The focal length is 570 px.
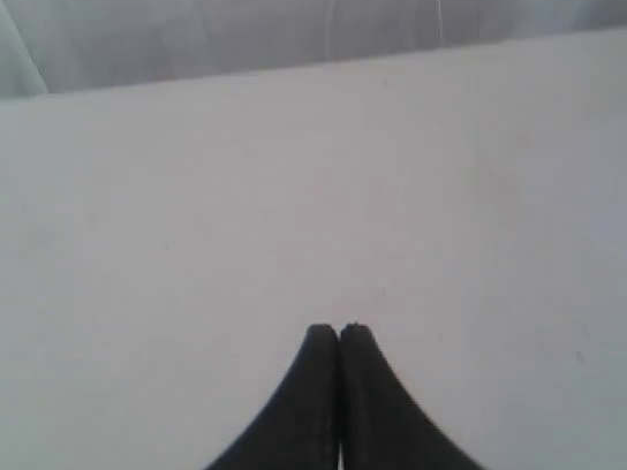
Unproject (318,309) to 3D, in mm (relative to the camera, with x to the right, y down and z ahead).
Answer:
(3, 46, 355)

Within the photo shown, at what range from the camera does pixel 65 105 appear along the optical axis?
0.69 m

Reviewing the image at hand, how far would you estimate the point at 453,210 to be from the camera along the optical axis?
0.42 metres

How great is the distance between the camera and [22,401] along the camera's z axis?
0.33 meters

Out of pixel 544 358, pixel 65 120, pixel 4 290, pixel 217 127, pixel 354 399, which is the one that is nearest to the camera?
pixel 354 399

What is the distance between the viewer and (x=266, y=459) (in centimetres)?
7.2

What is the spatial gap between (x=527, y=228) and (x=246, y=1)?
0.46 m

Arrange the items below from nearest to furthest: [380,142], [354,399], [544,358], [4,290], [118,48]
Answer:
[354,399] → [544,358] → [4,290] → [380,142] → [118,48]

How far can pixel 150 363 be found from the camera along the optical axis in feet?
1.10

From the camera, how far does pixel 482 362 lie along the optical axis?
0.31 metres

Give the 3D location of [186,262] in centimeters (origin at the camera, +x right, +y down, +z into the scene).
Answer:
(-9.1, 1.9, 41.2)

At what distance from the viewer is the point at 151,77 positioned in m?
0.73

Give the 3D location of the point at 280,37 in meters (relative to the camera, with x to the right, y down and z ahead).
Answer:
(-0.041, -0.248, 0.706)

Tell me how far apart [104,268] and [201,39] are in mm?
391

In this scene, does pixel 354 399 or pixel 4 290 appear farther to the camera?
pixel 4 290

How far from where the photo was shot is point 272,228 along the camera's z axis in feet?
1.42

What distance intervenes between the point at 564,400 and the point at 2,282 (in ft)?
1.23

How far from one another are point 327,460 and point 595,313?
29.9 cm

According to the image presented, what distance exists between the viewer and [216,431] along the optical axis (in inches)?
11.58

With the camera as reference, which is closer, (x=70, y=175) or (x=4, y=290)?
(x=4, y=290)

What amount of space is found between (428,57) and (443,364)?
0.47 meters

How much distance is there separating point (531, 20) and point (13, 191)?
62.8 cm

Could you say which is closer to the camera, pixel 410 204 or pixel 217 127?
pixel 410 204
